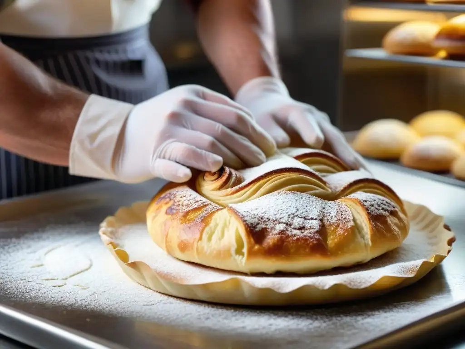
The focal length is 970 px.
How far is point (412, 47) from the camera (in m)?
1.396
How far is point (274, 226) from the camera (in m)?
0.906
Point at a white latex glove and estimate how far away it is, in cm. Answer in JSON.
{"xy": [165, 137], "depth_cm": 103.6}
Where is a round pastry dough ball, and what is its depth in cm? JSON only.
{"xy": [384, 139], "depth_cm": 141.1}
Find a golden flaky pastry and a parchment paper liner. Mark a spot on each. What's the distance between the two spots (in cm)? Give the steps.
Golden flaky pastry: at (278, 216), depth ≈ 91.4 cm
Parchment paper liner: at (275, 288), depth ≈ 85.2 cm
Difference in the image plane ≈ 6.0 cm
Depth difference = 91.4 - 85.2 = 6.2 cm
Total distance = √(difference in the image plane² + depth difference²) = √(6.0² + 6.2²) = 8.6 cm
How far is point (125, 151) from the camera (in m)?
1.075
